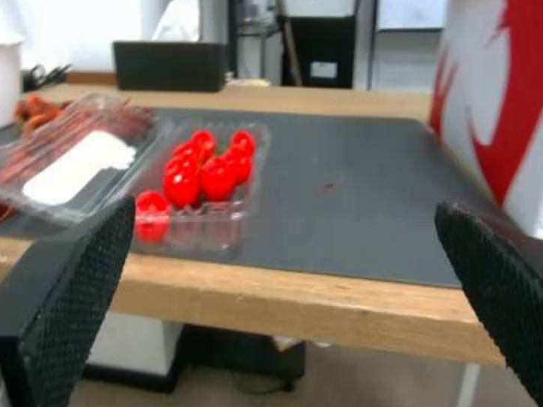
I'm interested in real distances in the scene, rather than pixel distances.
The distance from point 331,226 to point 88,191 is 197 mm.
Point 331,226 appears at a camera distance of 293 mm.
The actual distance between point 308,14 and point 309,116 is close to 2207 mm.
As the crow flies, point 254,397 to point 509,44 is 1068 mm.
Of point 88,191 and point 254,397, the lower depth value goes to point 88,191.
